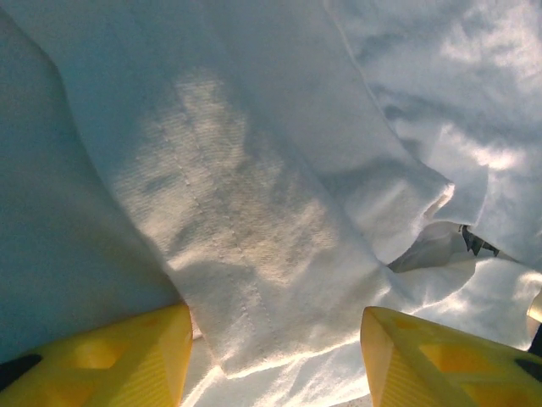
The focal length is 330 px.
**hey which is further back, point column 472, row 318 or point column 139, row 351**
point column 472, row 318

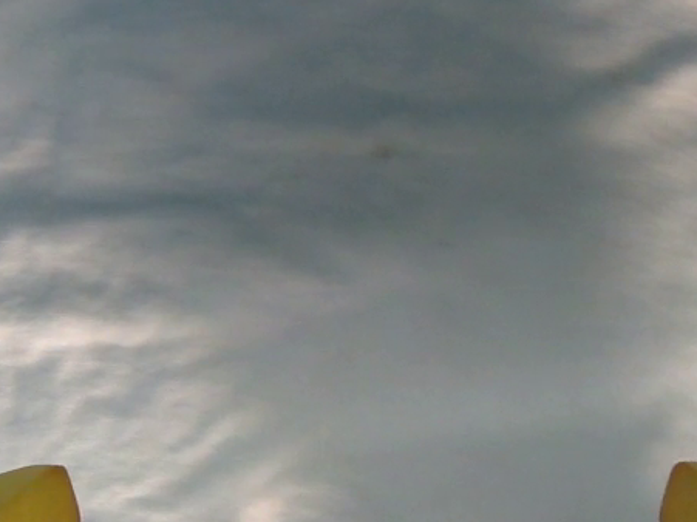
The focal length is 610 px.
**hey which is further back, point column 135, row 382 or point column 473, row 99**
point column 135, row 382

